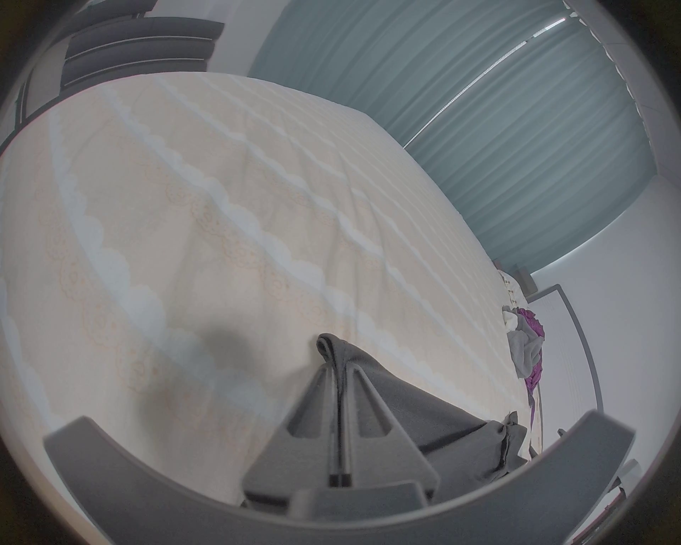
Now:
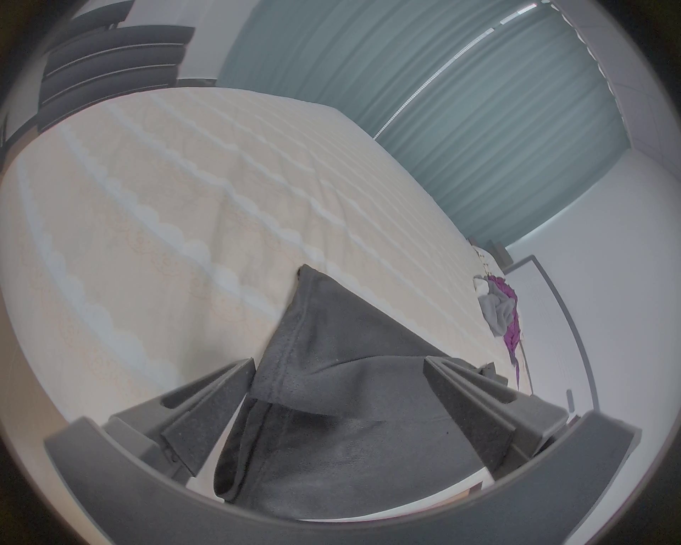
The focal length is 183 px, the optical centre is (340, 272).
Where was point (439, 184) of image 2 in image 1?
[468, 202]
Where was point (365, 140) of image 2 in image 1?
[397, 149]
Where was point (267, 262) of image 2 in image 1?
[265, 324]
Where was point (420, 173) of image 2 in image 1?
[449, 189]
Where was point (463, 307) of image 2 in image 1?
[495, 349]
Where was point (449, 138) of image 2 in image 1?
[482, 154]
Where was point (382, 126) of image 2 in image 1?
[413, 135]
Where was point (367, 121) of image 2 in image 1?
[397, 130]
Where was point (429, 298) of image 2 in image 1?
[468, 346]
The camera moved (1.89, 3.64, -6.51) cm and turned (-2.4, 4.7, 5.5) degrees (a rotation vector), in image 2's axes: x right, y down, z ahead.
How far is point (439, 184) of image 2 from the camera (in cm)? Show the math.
In image 1: (468, 202)
Lens distortion: too large to triangulate
Depth ≈ 129.1 cm
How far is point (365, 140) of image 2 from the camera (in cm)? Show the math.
In image 1: (397, 149)
Lens distortion: too large to triangulate
Depth ≈ 78.2 cm
